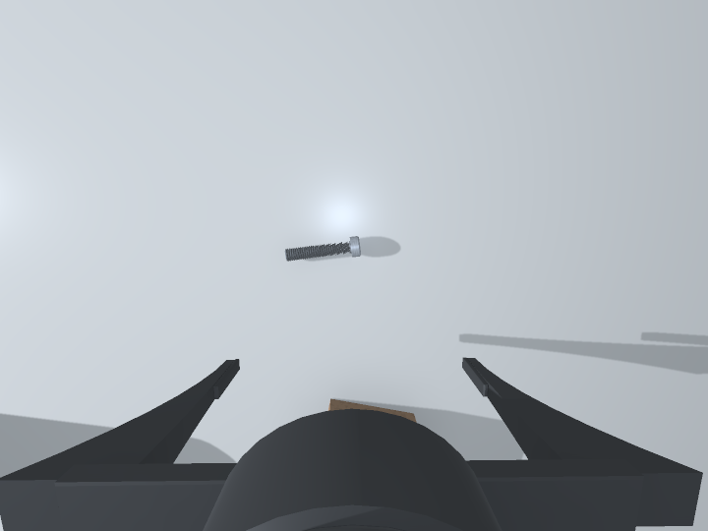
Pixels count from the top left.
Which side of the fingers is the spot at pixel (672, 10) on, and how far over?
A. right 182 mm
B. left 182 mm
A
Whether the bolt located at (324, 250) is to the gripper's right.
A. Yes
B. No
B
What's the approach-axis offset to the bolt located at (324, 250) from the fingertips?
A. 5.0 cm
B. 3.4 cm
A
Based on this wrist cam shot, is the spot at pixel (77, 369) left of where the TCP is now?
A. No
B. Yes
B
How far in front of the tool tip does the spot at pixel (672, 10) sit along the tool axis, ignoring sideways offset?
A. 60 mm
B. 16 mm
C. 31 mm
A
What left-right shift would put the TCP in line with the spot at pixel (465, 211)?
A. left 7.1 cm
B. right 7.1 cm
B
